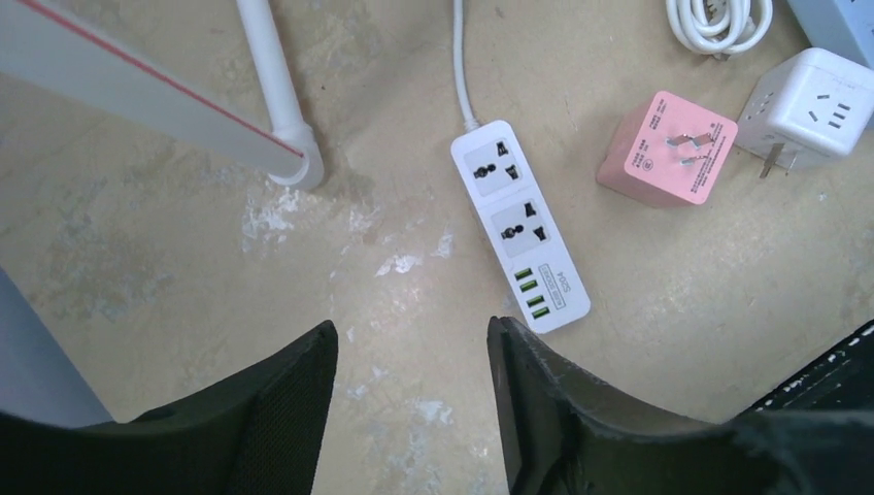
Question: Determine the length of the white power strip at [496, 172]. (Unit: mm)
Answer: about 158 mm

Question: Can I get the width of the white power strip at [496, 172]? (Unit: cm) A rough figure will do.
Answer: about 5 cm

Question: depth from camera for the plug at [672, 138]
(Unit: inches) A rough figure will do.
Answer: about 11 in

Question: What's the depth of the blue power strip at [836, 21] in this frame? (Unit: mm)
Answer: about 301 mm

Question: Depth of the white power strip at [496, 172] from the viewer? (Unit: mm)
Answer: about 327 mm

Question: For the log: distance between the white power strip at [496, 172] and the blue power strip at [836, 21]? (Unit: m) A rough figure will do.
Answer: about 0.25 m

